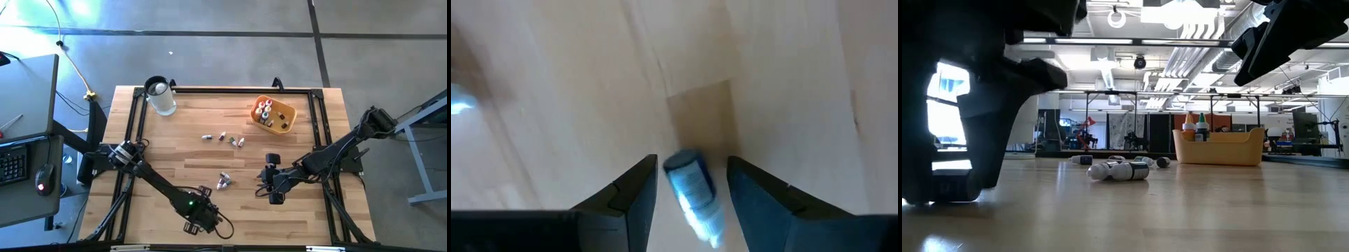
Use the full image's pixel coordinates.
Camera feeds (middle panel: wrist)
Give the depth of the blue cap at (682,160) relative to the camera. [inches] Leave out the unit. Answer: 4.1
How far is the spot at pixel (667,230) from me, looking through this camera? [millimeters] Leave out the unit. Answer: 120
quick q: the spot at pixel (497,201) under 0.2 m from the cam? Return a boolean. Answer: True
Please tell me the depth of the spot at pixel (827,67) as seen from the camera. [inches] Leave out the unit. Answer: 3.9
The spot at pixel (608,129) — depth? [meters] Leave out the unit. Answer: 0.110
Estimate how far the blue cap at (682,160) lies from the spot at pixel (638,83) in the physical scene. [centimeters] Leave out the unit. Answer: 4.1
